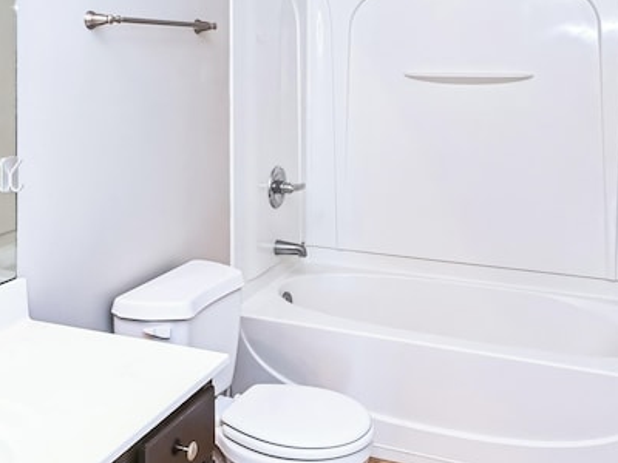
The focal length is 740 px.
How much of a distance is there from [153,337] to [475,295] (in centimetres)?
167

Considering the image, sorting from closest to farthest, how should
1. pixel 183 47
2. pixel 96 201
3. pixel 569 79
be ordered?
1. pixel 96 201
2. pixel 183 47
3. pixel 569 79

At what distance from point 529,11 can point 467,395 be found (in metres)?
1.57

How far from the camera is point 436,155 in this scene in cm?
326

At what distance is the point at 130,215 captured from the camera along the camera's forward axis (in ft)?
6.87

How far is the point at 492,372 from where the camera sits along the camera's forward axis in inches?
98.6

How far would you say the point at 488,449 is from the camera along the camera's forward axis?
2535mm

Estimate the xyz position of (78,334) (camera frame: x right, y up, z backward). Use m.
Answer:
(-0.49, -0.22, -1.54)

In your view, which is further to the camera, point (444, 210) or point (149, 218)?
point (444, 210)

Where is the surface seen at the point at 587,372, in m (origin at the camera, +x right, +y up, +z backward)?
(0.87, -0.44, -2.39)

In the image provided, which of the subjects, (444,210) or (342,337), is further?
(444,210)

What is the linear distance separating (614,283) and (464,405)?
92 centimetres

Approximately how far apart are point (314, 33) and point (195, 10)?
43.0 inches

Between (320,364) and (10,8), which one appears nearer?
(10,8)

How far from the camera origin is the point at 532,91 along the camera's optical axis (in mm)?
3101

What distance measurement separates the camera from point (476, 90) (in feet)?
10.4

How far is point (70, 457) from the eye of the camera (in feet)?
3.40

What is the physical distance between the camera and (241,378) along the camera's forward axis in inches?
110

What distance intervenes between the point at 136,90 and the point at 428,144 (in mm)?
1554

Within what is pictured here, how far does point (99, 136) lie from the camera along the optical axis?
75.7 inches

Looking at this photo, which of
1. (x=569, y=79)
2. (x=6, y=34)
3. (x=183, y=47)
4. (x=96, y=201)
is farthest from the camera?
(x=569, y=79)

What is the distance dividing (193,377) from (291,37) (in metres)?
2.17

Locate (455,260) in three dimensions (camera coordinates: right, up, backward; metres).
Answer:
(0.63, -0.12, -3.27)
